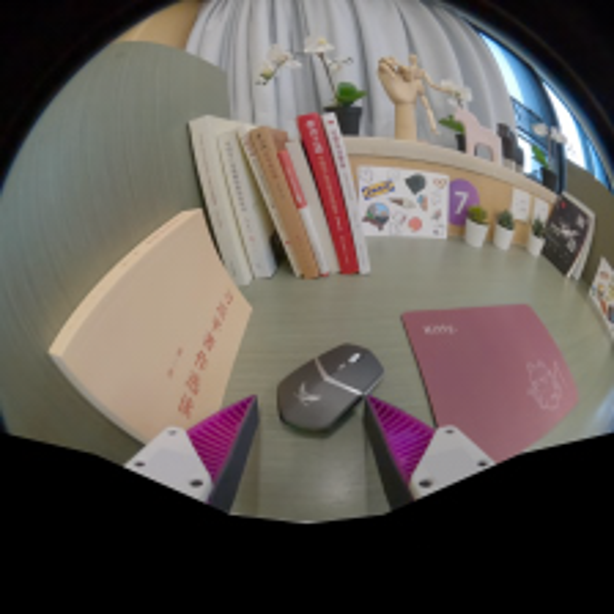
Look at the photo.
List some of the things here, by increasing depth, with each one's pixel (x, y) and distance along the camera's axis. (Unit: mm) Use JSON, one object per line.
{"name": "beige book", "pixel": [154, 346], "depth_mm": 148}
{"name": "black computer mouse", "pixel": [330, 385], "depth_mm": 190}
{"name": "white book", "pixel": [204, 132], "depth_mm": 219}
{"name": "white book", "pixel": [330, 121], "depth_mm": 231}
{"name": "brown book", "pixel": [264, 141], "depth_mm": 242}
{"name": "red book", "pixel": [313, 135], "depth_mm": 244}
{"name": "white book", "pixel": [294, 149], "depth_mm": 259}
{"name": "white book", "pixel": [256, 226], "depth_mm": 326}
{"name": "small potted succulent", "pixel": [475, 228], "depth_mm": 418}

